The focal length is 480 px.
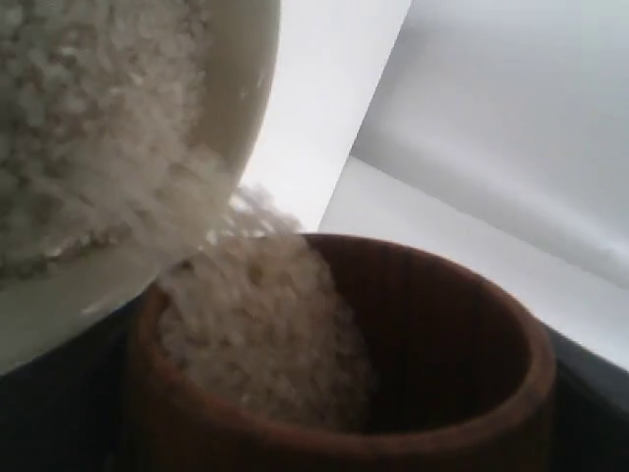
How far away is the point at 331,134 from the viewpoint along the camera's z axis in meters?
0.339

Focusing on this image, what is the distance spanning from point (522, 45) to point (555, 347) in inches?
13.75

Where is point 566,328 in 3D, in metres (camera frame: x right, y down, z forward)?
(0.175, 0.077, 0.338)

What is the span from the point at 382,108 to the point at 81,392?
0.366 meters

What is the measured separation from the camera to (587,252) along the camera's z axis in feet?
1.115

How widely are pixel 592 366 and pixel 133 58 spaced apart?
11.0cm

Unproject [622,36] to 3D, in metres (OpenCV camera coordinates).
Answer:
(0.221, -0.129, 0.348)

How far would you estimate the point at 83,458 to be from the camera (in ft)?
0.254

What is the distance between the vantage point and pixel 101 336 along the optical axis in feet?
0.282

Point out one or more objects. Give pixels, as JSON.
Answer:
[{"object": "wooden cup", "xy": [442, 324]}]

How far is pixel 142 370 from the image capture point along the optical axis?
74 millimetres

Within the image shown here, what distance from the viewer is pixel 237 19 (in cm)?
13.2

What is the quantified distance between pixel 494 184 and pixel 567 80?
3.60 inches

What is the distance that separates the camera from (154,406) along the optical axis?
0.227 feet

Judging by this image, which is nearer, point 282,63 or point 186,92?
point 186,92

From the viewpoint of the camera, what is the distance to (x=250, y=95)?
0.468ft

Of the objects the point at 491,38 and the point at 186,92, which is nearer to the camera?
the point at 186,92
